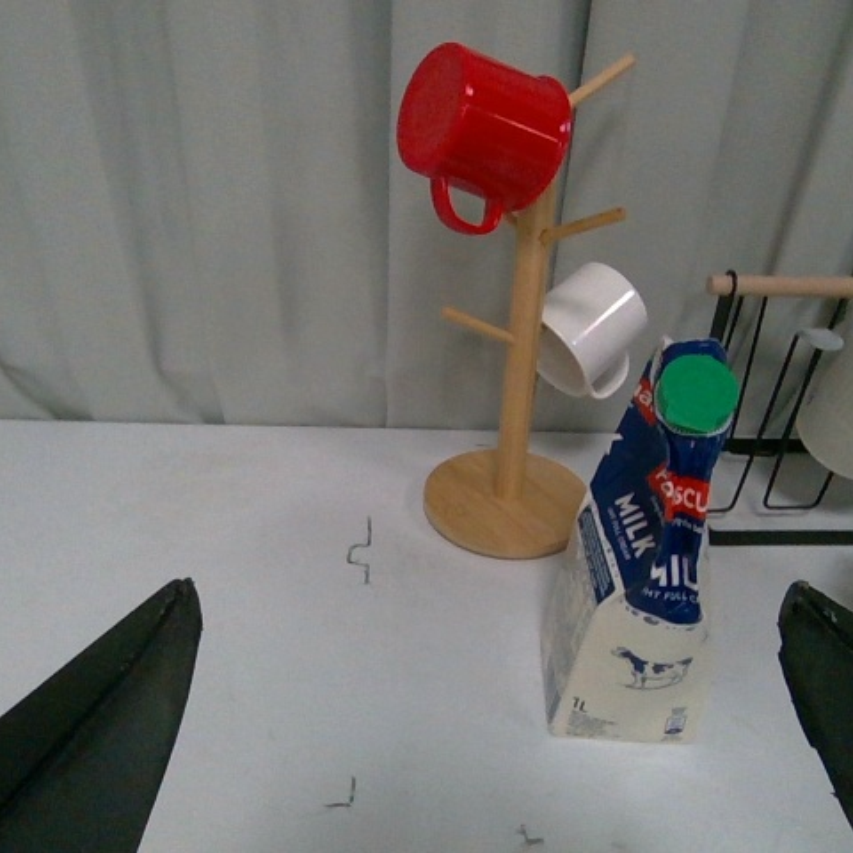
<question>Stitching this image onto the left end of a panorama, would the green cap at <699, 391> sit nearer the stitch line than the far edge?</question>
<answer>Yes</answer>
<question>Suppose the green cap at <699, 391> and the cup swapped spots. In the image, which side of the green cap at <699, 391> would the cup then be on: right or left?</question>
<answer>Right</answer>
